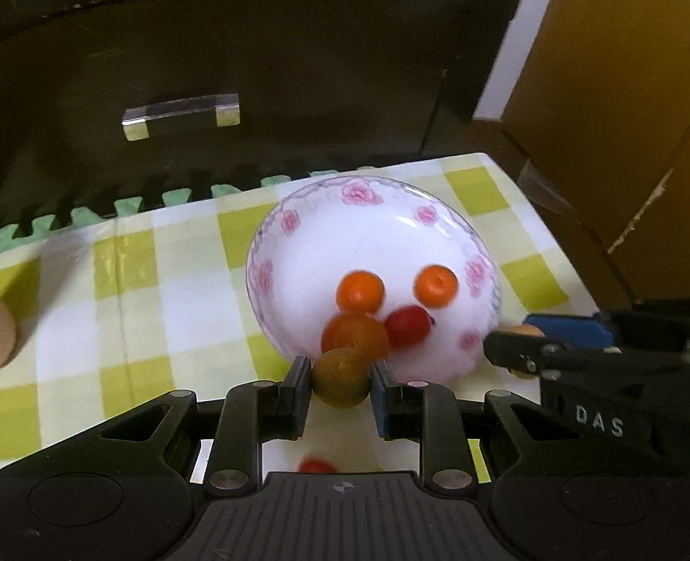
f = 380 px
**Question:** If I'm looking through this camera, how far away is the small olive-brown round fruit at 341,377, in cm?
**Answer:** 13.8 cm

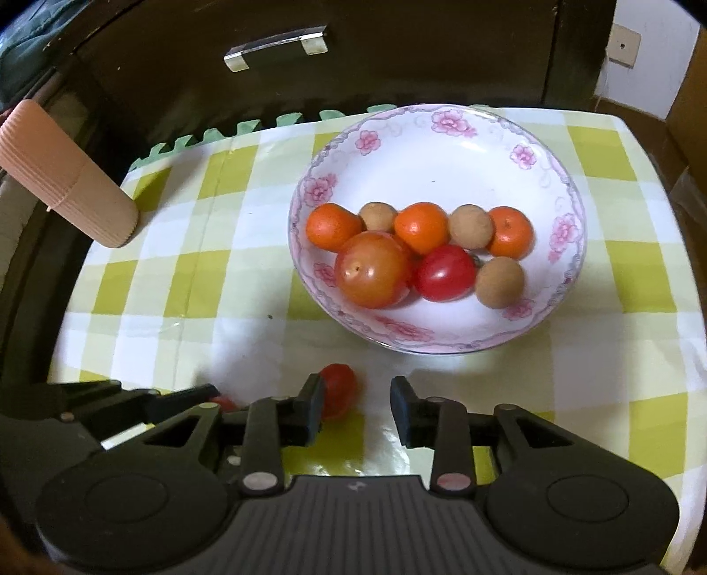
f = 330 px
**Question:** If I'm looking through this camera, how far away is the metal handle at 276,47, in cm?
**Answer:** 19.5 cm

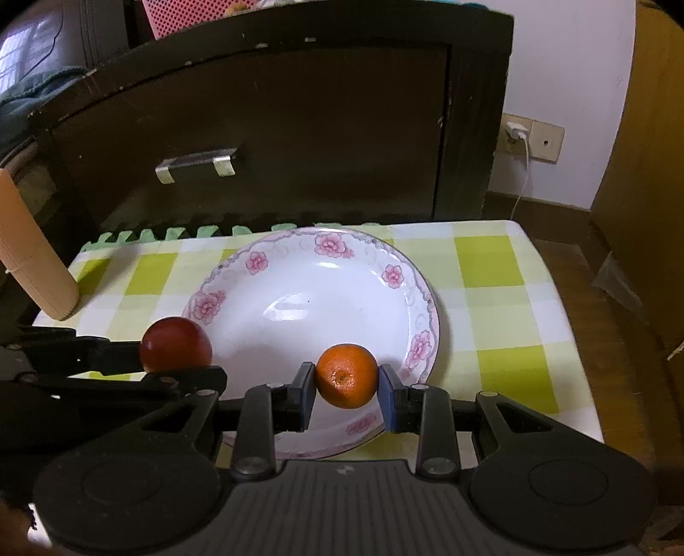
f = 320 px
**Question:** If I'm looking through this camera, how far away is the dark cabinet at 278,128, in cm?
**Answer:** 24.1 cm

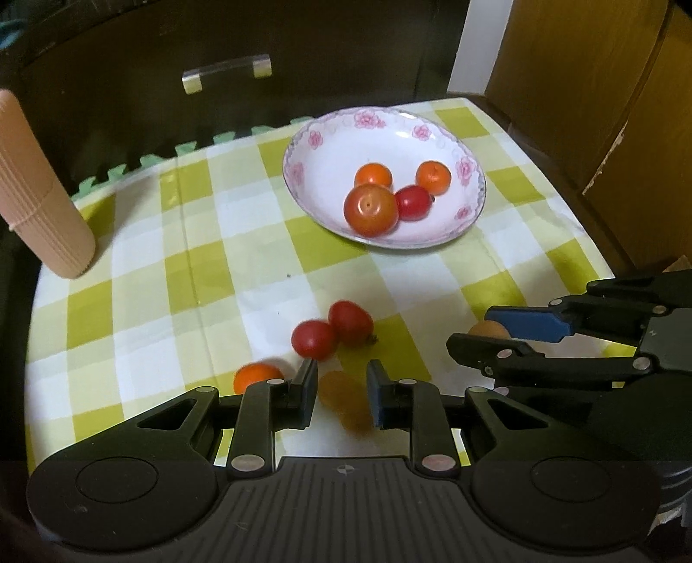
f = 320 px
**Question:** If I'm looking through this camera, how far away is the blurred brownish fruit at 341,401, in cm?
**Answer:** 19.5 cm

